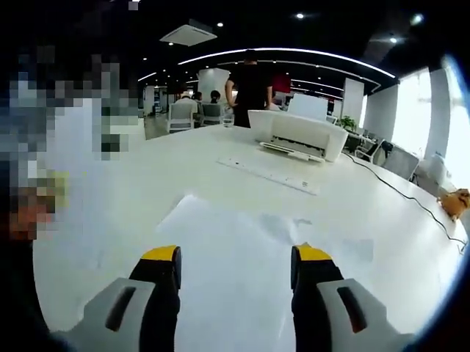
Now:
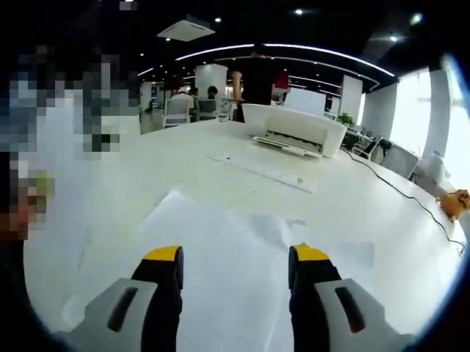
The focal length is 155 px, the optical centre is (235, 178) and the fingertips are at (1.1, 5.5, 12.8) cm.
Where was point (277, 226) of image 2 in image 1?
[284, 225]
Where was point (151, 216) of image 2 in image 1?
[168, 219]
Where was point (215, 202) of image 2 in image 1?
[226, 204]
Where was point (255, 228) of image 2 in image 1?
[264, 228]
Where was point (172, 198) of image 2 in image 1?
[188, 201]
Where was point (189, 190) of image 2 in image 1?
[200, 193]
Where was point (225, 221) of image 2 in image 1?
[236, 222]
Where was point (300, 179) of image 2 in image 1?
[305, 182]
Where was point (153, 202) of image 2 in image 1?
[169, 205]
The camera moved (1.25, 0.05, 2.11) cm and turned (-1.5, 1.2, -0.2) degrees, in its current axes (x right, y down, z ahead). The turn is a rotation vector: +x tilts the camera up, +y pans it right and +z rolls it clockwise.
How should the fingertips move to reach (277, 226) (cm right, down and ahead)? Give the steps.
In image 1: (284, 225)
Lens distortion: small
With the camera's turn undone = (284, 225) rotated by (1.5, -1.2, 0.2) degrees = (280, 220)
Parallax in y = 220 - 226 = -6 px, too small to triangulate
Depth ≈ 21.4 cm
Right of the camera ≈ 6.1 cm
Down from the camera ≈ 7.1 cm
Offset = (right, down, depth) - fingertips = (6.1, 7.1, 21.4) - (1.1, 5.5, 12.8) = (5.0, 1.6, 8.6) cm
Between the fingers? no
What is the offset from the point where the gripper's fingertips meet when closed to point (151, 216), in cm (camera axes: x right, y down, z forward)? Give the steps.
In image 1: (168, 219)
Lens distortion: too large to triangulate
Depth ≈ 20.7 cm
Right of the camera ≈ -12.9 cm
Down from the camera ≈ 5.9 cm
Offset = (right, down, depth) - fingertips = (-12.9, 5.9, 20.7) - (1.1, 5.5, 12.8) = (-14.0, 0.4, 7.9) cm
Between the fingers? no
